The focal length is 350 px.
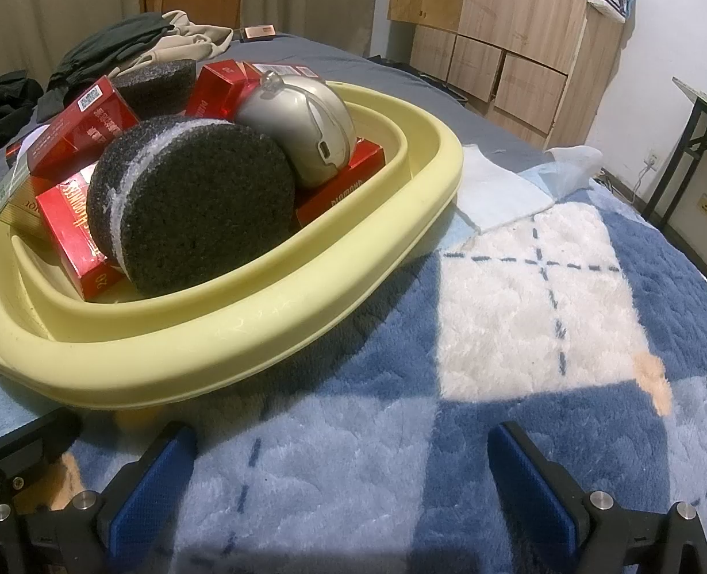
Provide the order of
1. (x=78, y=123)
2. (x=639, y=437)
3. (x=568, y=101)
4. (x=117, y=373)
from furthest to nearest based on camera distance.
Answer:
(x=568, y=101) → (x=78, y=123) → (x=639, y=437) → (x=117, y=373)

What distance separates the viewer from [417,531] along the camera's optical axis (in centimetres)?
8.9

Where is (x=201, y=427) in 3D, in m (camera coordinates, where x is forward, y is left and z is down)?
(0.107, 0.051, 0.046)

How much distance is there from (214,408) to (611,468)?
14.9cm

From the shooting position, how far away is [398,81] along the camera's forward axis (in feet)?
1.258

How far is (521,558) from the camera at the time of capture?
79 millimetres

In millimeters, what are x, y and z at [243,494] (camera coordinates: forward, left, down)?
(94, 34, 63)

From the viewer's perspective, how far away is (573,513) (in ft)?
0.194

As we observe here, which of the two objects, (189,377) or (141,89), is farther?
(141,89)

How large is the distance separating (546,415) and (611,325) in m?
0.069

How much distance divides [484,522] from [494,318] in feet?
0.274

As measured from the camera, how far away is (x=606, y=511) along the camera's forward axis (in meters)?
0.057

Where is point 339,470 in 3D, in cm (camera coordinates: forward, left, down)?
(10.2, 0.4, 5.7)

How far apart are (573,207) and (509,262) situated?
0.093 meters

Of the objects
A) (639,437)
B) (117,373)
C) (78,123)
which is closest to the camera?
(117,373)

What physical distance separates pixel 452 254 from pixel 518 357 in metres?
0.060

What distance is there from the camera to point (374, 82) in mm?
371

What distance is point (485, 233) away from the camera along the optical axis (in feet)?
0.605

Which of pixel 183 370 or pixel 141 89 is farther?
pixel 141 89

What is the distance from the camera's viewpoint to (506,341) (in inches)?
5.44

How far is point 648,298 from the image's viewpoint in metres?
0.156

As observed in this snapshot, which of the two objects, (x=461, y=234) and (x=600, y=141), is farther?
(x=600, y=141)

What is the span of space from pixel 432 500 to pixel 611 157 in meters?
2.130
